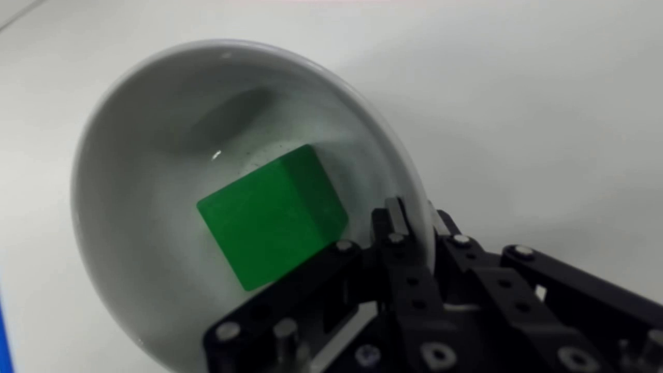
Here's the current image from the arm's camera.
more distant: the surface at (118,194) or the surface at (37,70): the surface at (37,70)
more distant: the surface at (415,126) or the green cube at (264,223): the surface at (415,126)
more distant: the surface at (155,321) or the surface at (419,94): the surface at (419,94)
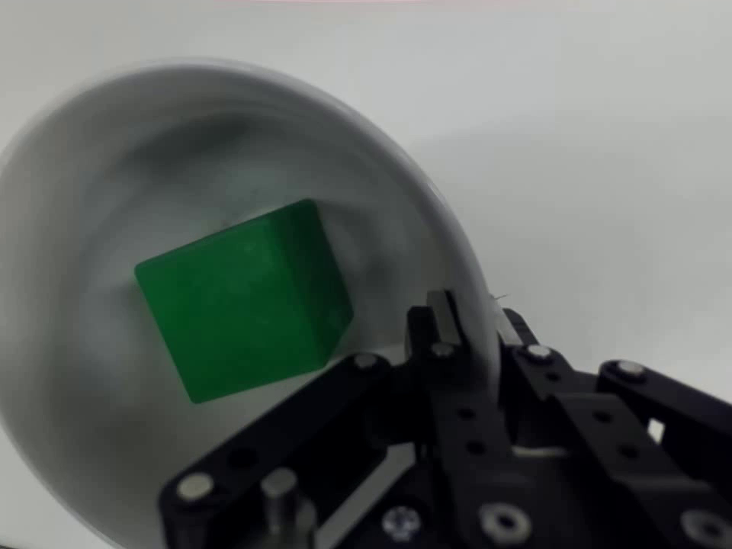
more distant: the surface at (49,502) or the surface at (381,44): the surface at (49,502)
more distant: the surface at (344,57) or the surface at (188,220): the surface at (344,57)
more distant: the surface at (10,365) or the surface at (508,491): the surface at (10,365)
